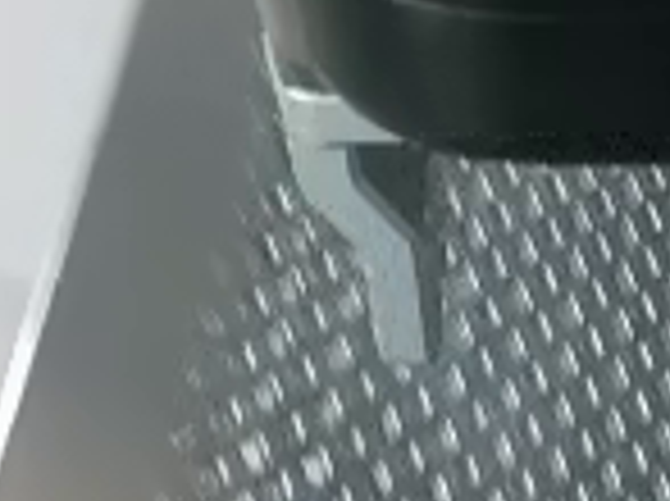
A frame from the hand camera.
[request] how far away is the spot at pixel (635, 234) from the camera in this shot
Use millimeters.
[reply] approx. 524 mm
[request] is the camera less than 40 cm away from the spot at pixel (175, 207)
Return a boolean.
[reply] false
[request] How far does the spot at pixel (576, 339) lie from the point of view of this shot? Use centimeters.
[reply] approx. 49.6 cm
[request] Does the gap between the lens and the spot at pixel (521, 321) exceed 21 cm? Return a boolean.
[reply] true
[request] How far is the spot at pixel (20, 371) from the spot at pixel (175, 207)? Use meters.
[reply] approx. 0.076 m
